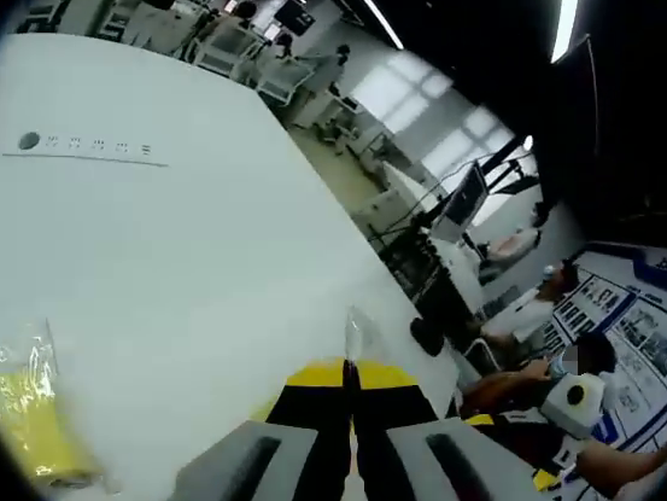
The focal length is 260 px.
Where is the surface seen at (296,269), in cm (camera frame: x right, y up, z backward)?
(-5.7, -2.9, -38.5)

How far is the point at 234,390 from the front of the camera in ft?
0.668

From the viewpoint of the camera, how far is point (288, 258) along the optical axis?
39.0 centimetres

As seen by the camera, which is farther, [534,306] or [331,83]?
[331,83]

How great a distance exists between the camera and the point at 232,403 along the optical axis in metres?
0.192

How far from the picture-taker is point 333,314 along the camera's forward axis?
14.83 inches

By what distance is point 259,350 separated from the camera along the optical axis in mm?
254

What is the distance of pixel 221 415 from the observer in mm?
177

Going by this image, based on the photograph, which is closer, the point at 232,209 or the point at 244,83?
the point at 232,209

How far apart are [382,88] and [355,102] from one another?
658 millimetres

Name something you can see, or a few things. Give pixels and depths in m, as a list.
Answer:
- white table [176,252]: 0.252 m

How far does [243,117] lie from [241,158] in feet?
0.770

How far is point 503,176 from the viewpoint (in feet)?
4.432

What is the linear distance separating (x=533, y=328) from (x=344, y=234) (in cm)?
135.7

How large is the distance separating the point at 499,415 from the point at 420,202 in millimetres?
1780

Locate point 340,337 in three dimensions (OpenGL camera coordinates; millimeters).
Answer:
(9, -124, -351)

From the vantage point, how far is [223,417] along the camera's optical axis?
0.582ft

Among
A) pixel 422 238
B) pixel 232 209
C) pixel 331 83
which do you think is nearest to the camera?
pixel 232 209
